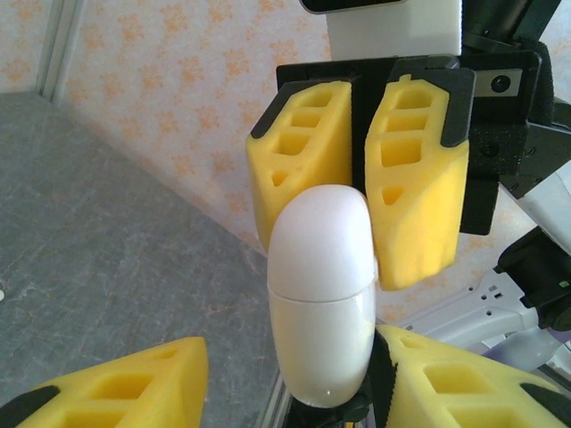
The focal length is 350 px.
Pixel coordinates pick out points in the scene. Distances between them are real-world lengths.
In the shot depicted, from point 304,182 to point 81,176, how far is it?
64.2cm

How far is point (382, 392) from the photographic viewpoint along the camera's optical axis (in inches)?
3.04

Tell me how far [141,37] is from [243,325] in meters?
0.58

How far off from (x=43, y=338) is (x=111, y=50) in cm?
57.0

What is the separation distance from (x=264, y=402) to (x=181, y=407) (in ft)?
1.54

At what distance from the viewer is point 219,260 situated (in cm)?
65.1

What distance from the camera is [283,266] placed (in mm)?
69

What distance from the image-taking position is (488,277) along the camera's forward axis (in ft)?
1.30

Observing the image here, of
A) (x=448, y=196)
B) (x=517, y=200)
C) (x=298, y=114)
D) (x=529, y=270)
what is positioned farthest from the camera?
(x=529, y=270)

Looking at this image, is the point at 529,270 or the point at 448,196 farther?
the point at 529,270

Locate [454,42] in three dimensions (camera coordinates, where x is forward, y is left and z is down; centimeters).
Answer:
(13.3, -6.6, -6.6)

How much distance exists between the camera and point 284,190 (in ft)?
0.29

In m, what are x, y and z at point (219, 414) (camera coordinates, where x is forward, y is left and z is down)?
(0.439, 0.077, 0.252)

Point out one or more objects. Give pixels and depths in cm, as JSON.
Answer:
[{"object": "case", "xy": [321, 294], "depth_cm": 6.6}]

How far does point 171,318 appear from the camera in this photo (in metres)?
0.51

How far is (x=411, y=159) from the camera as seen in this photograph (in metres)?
0.09

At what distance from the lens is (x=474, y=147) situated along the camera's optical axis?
13.1 cm

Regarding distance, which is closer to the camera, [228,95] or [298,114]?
[298,114]
